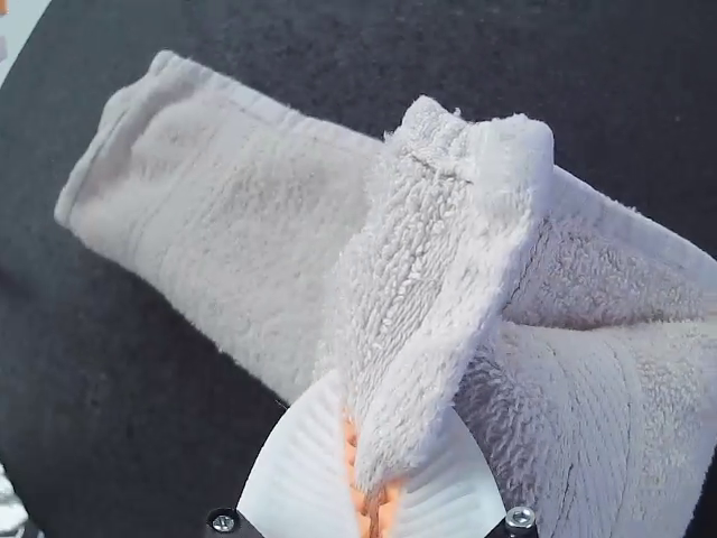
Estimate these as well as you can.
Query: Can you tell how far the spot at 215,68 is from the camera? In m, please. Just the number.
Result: 0.301
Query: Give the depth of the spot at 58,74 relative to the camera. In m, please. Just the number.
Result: 0.391
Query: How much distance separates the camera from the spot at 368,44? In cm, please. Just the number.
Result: 26.1
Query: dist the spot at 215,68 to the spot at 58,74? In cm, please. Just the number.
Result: 18.6
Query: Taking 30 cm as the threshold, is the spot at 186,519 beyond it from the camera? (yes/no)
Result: No.
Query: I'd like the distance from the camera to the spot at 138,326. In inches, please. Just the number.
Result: 11.2
